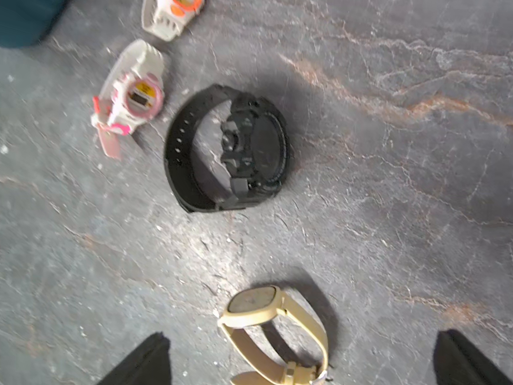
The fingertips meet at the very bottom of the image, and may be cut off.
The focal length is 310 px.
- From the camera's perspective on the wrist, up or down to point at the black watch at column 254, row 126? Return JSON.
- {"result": "up"}
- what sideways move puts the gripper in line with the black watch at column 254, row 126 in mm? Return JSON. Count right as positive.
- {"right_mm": -26}
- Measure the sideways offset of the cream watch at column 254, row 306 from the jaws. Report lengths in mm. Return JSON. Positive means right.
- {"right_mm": -28}
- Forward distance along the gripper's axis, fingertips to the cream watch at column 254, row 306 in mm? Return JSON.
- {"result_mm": 64}
